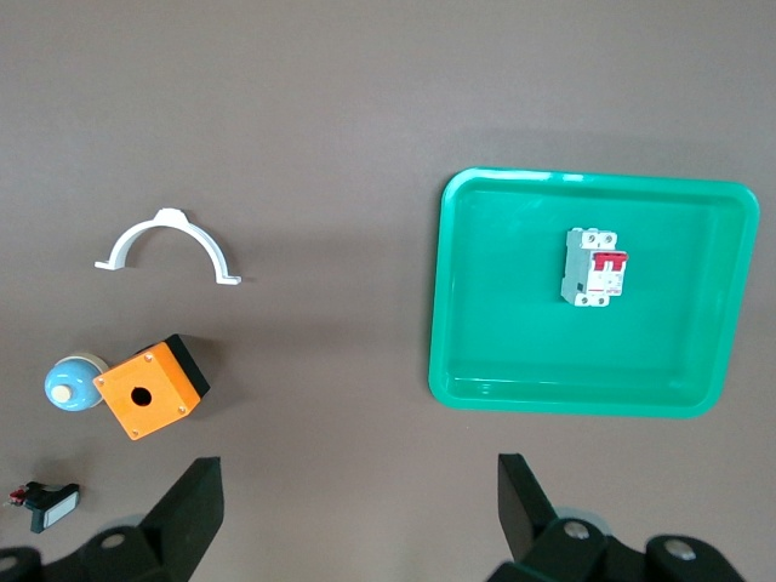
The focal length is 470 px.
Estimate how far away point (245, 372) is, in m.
0.543
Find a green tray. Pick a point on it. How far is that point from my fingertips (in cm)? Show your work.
Where the fingertips would meet: pixel (360, 463), depth ≈ 16.4 cm
Green tray: pixel (509, 352), depth ≈ 54.0 cm
Forward = object depth − fingertip depth = 54.0 − 16.4 = 37.6 cm
Right of the fingertips ≈ 14.8 cm
Down from the fingertips ≈ 0.9 cm
Distance = √(forward² + right² + down²) = √(37.6² + 14.8² + 0.9²) = 40.4 cm
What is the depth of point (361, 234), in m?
0.510
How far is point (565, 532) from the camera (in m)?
0.103
